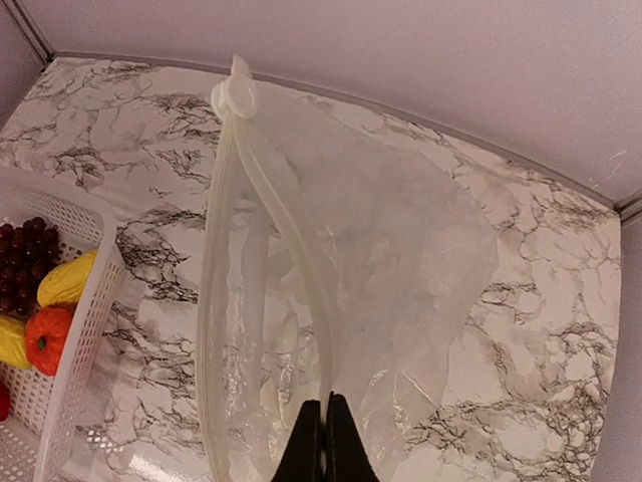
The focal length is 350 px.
Between the point at <138, 64> and the point at <509, 387>, the one lying at greater depth is the point at <138, 64>.
The depth at the point at <425, 392> is 328 mm.
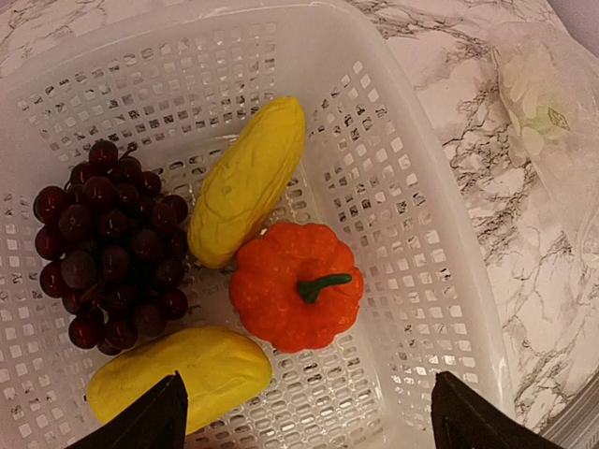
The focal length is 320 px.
Between the point at <407, 52> and the point at <276, 247>, the one lying at greater depth is the point at <407, 52>.
The depth at the point at <356, 122> is 178 mm.
